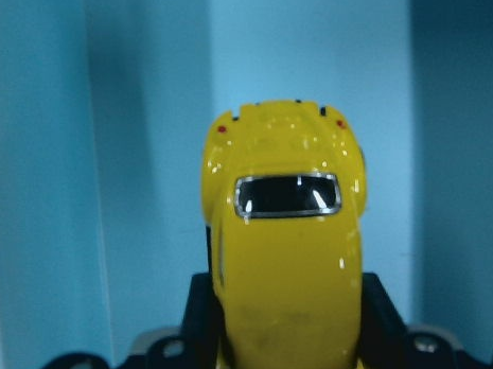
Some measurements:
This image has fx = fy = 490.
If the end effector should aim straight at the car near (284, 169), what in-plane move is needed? 0.2 centimetres left and 5.0 centimetres up, roughly.
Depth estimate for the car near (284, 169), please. 13.0 centimetres.
